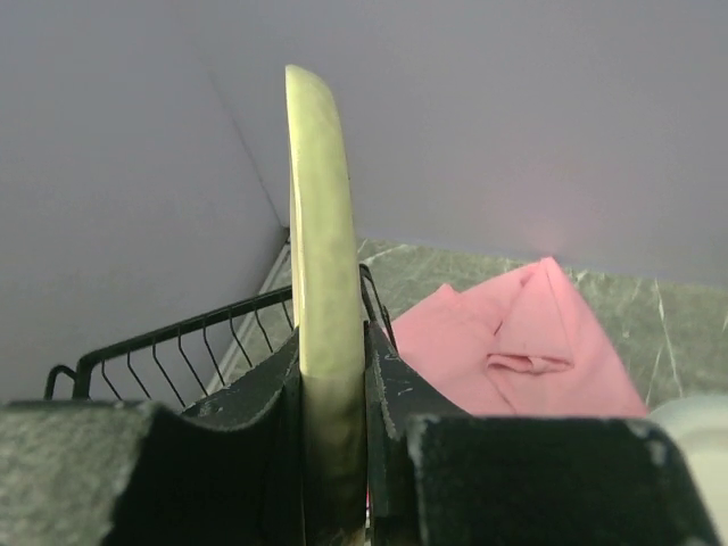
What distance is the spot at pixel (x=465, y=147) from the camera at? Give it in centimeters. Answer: Depth: 54.4 cm.
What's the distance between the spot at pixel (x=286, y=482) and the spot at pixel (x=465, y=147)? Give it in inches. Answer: I get 20.7 in.
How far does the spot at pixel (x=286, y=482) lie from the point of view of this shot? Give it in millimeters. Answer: Its depth is about 74 mm.
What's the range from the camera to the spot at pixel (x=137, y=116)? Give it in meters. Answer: Depth: 0.495 m.
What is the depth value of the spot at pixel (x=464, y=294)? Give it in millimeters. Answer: It's 632 mm away.
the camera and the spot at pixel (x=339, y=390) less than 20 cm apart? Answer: Yep
